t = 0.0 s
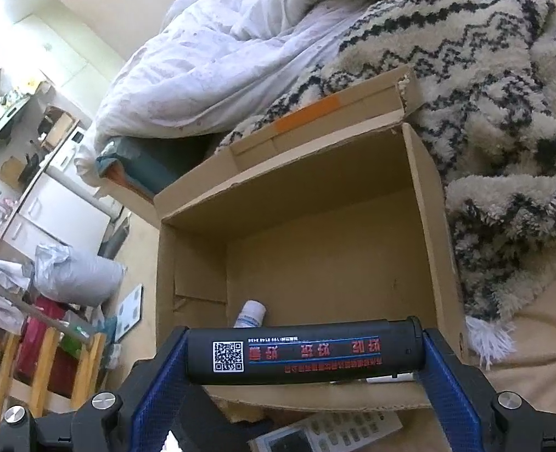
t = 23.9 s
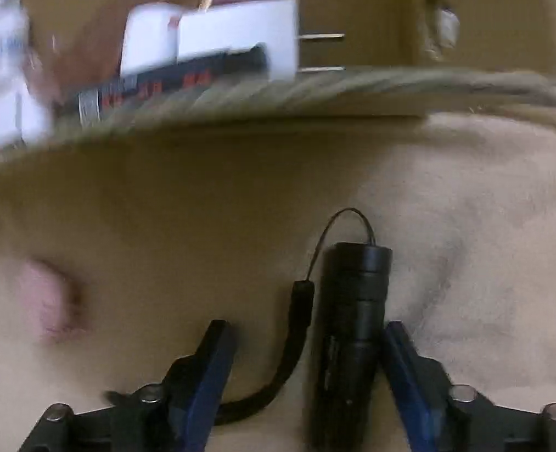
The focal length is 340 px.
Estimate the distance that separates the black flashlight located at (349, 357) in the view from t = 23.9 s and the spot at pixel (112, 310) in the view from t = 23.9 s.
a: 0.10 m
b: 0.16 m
a
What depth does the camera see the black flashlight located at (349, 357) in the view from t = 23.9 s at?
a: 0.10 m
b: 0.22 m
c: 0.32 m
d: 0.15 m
a
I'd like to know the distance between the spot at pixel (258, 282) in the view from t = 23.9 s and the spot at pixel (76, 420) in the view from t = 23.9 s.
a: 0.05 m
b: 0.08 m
b
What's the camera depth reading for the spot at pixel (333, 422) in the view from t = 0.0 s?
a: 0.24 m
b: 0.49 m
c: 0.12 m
a
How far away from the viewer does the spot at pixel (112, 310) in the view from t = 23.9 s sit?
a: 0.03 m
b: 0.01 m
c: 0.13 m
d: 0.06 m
c
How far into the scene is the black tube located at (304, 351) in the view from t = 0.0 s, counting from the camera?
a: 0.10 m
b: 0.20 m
a
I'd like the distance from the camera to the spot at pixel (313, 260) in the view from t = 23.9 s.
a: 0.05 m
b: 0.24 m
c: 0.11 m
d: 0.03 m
c
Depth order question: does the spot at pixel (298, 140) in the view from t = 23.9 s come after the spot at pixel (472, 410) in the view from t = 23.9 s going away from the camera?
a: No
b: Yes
b
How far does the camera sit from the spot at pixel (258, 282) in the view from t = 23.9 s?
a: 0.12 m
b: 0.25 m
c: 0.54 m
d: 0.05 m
a
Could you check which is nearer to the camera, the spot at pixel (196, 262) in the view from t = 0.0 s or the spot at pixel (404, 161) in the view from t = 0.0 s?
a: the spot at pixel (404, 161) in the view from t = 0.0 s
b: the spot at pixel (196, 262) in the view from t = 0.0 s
a
